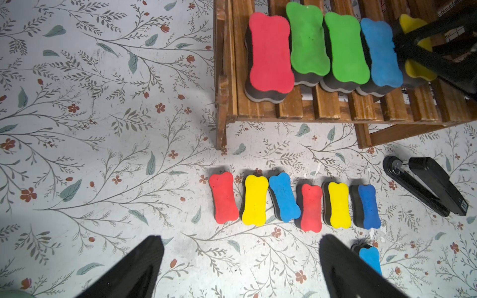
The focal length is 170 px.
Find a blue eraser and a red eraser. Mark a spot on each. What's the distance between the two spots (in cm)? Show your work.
Blue eraser: pixel (279, 182), depth ≈ 27.4 cm
Red eraser: pixel (221, 182), depth ≈ 25.6 cm
Offset across the image ≈ 9.3 cm
Depth offset = 27.4 − 25.6 = 1.8 cm
Straight-line distance = √(offset across the image² + depth offset²) = √(9.3² + 1.8²) = 9.5 cm
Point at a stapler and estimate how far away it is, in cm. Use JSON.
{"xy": [429, 173], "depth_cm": 28.0}
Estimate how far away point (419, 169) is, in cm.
28.7
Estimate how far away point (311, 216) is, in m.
0.27
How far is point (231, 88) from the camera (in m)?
0.15
